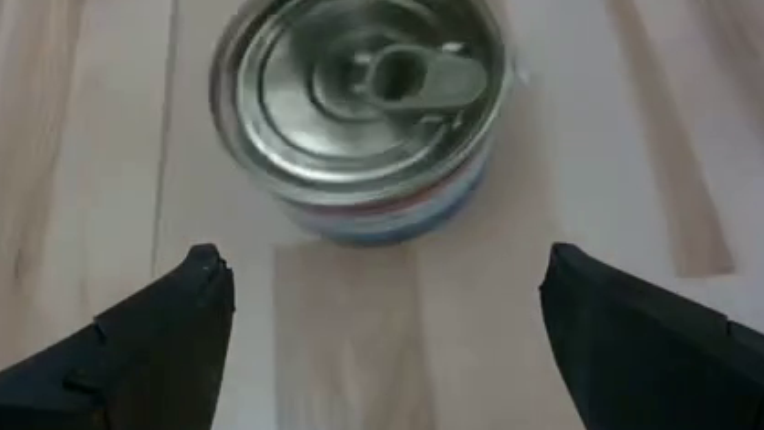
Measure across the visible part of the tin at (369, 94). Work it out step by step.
Actual span ≈ 8.5 cm
Edge pixels: (214, 55), (491, 125)
Apparent span = √((491 - 214)² + (125 - 55)²) = 286 px
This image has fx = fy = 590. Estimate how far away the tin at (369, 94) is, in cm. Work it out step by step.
Distance from the camera = focal length × actual span / apparent span = 590 × 8.5 / 286 = 17.5 cm
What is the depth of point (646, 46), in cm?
19.8
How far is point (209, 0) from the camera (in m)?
0.251
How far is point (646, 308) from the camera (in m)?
0.078
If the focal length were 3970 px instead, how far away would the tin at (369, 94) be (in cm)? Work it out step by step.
Distance from the camera = focal length × actual span / apparent span = 3970 × 8.5 / 286 = 118.0 cm
